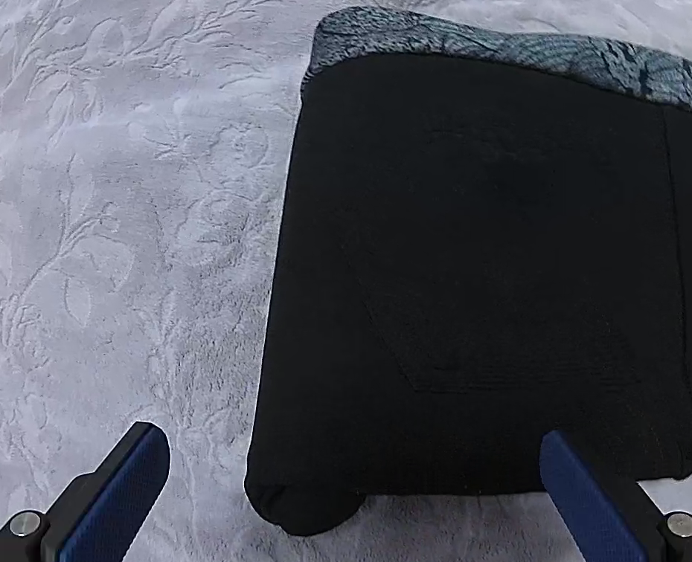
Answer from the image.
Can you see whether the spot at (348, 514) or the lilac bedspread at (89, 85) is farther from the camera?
the lilac bedspread at (89, 85)

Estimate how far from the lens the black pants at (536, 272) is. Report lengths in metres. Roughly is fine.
0.14 metres

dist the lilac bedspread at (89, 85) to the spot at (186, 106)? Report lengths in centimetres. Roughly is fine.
7 centimetres

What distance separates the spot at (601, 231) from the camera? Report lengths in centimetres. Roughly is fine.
15 centimetres

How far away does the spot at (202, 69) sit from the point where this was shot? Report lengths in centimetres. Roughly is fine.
21 centimetres

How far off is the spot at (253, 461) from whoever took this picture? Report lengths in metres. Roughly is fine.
0.15 metres

